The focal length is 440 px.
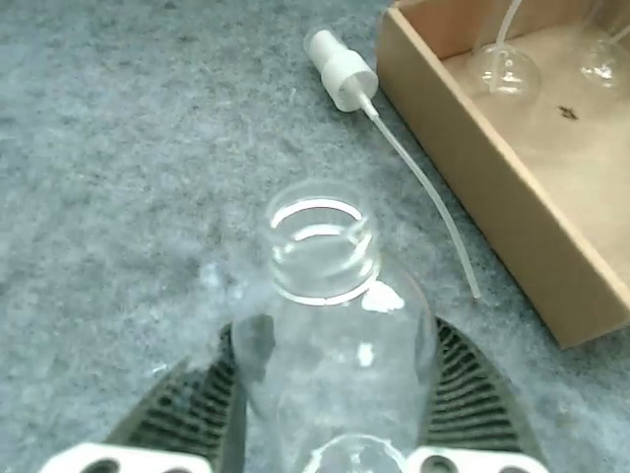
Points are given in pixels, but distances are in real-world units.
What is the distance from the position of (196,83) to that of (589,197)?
0.193 m

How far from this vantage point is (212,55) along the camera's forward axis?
0.228 meters

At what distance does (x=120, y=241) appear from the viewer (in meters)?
0.178

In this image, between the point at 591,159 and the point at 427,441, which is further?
the point at 591,159

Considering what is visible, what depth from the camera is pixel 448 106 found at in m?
0.178

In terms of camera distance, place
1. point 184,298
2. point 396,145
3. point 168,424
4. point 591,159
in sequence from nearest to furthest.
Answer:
point 168,424
point 184,298
point 396,145
point 591,159

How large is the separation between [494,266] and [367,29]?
0.488 ft

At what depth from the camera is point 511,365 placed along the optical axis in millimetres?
167

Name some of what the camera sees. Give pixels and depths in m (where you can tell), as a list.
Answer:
- clear open-necked bottle (330,297)
- cardboard box (472,159): 0.176 m

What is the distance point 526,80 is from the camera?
0.233m

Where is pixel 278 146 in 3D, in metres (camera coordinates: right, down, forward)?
(-0.023, -0.042, 0.206)

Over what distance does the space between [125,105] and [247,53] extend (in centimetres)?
6.7

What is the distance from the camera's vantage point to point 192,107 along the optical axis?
0.695 feet

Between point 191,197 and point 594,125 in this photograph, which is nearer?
point 191,197

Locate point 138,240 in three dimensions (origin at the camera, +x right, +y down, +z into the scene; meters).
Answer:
(-0.076, 0.002, 0.179)

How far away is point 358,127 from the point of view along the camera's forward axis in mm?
214

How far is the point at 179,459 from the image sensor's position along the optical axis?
0.241ft

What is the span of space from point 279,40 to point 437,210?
12.5cm
